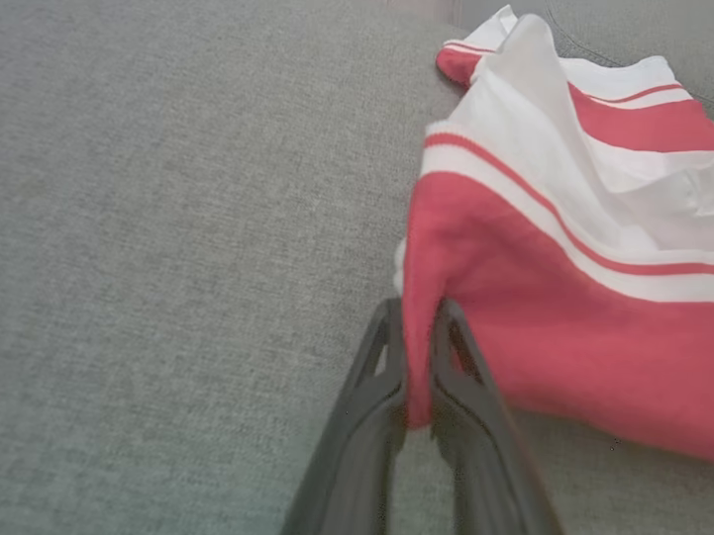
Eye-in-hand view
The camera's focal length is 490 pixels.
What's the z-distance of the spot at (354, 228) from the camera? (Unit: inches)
6.3 inches
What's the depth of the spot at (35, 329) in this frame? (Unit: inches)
4.9 inches
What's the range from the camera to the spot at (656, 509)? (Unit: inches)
4.8 inches
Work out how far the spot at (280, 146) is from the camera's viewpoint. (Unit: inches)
7.1 inches
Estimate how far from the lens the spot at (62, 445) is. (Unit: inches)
4.4 inches
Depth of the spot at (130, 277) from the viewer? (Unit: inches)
5.4 inches
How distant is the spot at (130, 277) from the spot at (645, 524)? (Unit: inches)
6.0 inches
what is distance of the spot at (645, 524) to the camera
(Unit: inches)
4.6 inches
